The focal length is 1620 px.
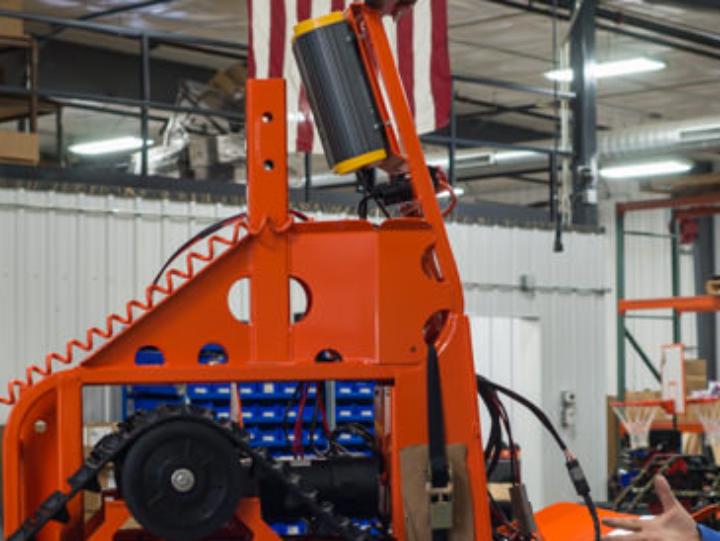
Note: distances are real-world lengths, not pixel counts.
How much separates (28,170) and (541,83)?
9.51 m

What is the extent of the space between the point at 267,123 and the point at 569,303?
1143 centimetres

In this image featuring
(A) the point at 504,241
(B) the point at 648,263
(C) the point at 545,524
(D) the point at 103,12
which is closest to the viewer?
(C) the point at 545,524

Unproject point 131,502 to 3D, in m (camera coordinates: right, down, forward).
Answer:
(-0.36, 0.37, 2.63)

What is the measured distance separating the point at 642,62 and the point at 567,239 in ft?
9.66

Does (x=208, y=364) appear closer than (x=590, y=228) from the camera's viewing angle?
Yes

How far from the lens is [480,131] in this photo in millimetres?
21745

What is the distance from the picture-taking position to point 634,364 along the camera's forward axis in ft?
79.2

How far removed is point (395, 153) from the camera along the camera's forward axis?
119 inches

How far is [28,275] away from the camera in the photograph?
37.0 ft

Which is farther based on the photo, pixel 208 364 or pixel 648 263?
pixel 648 263

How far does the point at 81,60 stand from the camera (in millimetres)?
17972

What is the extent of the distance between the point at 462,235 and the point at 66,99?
3595 mm

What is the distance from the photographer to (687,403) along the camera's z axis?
13770 millimetres

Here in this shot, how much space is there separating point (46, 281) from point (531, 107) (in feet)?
31.3

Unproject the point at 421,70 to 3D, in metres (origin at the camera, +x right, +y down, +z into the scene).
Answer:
(0.33, -1.07, 8.78)

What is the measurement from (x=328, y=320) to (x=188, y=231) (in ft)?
30.3

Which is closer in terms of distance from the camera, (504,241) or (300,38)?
(300,38)

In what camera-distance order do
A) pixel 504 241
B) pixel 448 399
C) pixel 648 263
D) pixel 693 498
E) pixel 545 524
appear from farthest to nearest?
pixel 648 263
pixel 504 241
pixel 693 498
pixel 545 524
pixel 448 399

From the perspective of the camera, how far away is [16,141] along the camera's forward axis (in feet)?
37.6

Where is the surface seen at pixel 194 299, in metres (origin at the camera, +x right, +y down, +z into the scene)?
(-0.30, 0.05, 3.04)

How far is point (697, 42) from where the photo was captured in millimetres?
16527

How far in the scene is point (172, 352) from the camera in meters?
3.06
